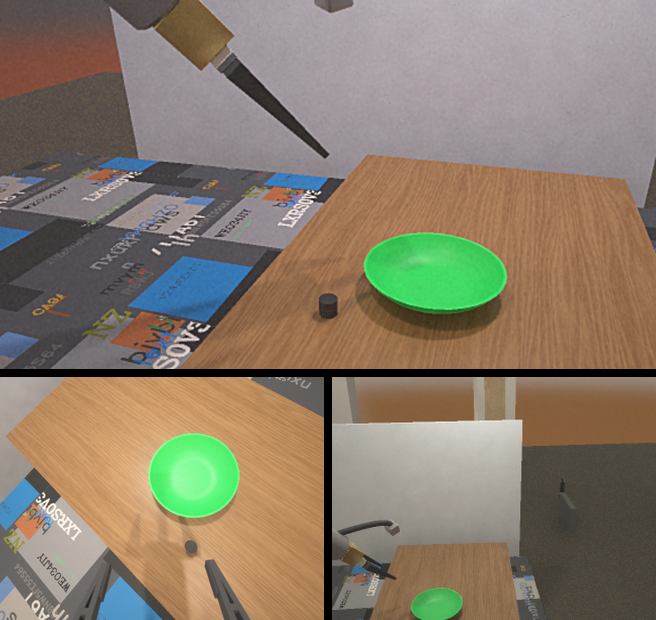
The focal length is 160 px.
how far the spot at (202, 576) from the cap at (190, 546)
(Unit: inches) Roughly is fine. Number only. Answer: 2
At what distance from the camera does the bowl at (193, 475) appear? (Unit: inches) Roughly is fine. Number only. Answer: 12
So how far away from us is the cap at (190, 546) in this picture? (Unit: inches) Roughly is fine. Number only. Answer: 10
From this vantage point, how far off is the spot at (60, 434)? (Unit: inches) Roughly is fine. Number only. Answer: 14
Which is nearer in depth, the spot at (155, 377) or the spot at (158, 553)? Answer: spot at (158, 553)
Find the distance between the spot at (179, 590) and the camera. (Unit: inches) Roughly is fine. Number only. Answer: 10
